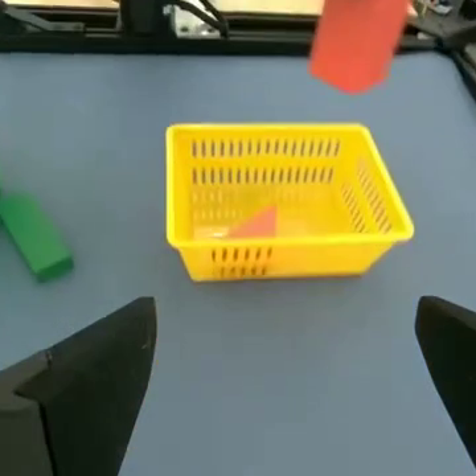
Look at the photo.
1. Sideways, where's the block at column 41, row 246 compared to the fingertips? Report lengths in centimeters.
left by 14.4 centimetres
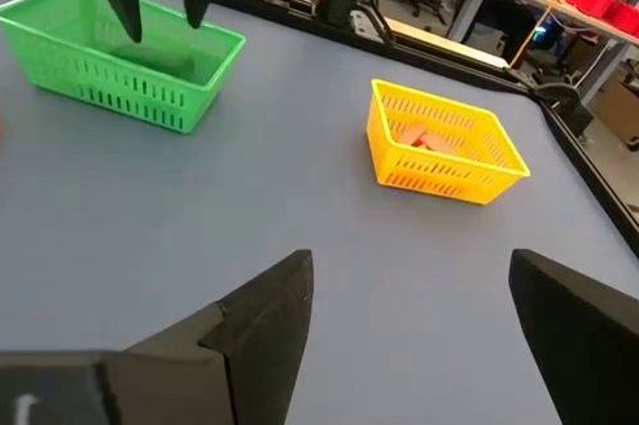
2. Sideways, where's the yellow tray at column 471, row 176 compared to the fingertips? Report lengths in centimeters.
right by 8.3 centimetres
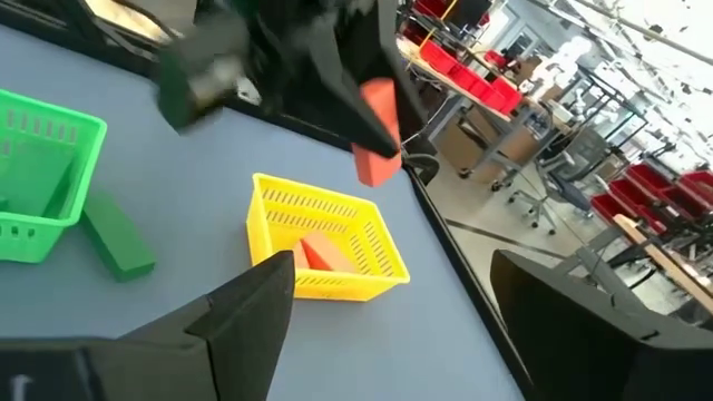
3. Sideways, where's the block at column 127, row 256 compared to the fingertips? Report lengths in centimeters.
left by 17.4 centimetres
